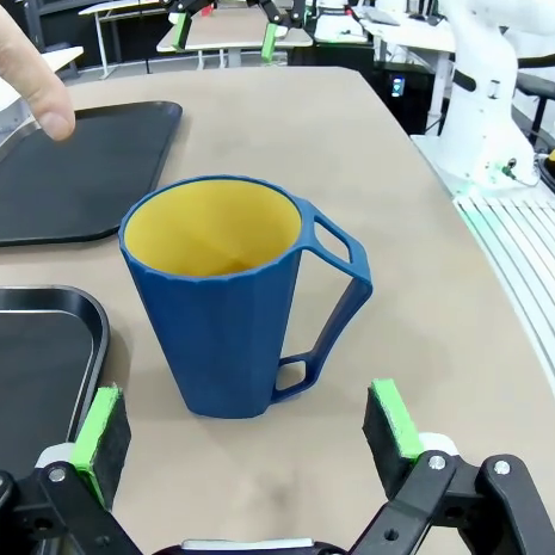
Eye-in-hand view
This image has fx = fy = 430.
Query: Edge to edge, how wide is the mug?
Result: 3.9 in
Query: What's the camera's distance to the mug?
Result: 6.3 in
